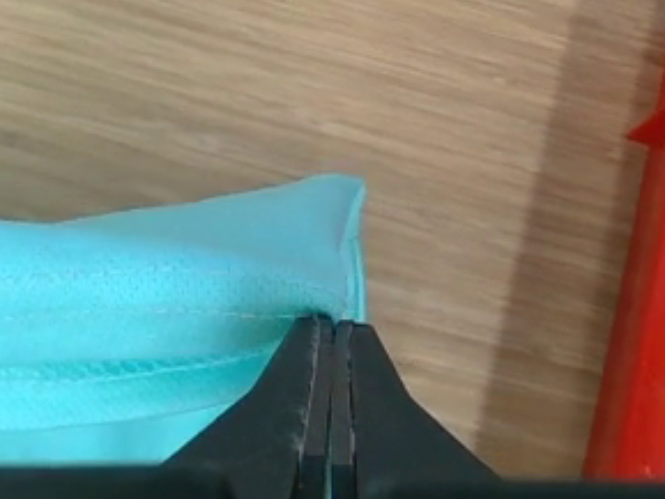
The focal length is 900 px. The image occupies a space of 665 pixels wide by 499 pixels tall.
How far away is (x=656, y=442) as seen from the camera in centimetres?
22.0

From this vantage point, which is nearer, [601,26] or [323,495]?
[323,495]

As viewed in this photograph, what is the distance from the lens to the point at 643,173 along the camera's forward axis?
314 mm

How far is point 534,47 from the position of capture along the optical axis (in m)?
0.319

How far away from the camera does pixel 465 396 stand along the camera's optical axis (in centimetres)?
29.7

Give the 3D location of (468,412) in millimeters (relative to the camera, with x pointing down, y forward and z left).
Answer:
(54, 296, -45)

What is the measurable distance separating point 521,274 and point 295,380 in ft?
0.663

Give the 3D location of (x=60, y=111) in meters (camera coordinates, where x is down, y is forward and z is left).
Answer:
(-0.046, 0.303, 0.091)

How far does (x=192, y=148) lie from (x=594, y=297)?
146 mm

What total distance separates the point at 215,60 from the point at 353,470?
243 mm

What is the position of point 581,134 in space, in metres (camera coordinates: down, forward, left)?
(-0.041, 0.315, -0.087)

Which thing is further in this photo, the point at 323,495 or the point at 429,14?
the point at 429,14

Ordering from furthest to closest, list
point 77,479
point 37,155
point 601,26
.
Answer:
1. point 601,26
2. point 37,155
3. point 77,479

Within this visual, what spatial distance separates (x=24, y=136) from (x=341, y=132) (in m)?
0.106

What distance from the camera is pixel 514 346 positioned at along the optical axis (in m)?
0.301

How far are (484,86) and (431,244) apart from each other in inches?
2.37

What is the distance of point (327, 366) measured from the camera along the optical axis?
122 millimetres

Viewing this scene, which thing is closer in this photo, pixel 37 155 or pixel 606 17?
pixel 37 155

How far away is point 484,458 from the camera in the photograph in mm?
294

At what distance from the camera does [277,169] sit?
1.000 ft

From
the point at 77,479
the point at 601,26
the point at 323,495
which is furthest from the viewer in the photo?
the point at 601,26

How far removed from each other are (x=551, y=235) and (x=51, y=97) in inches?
6.91

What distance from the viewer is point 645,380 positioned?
0.223 meters
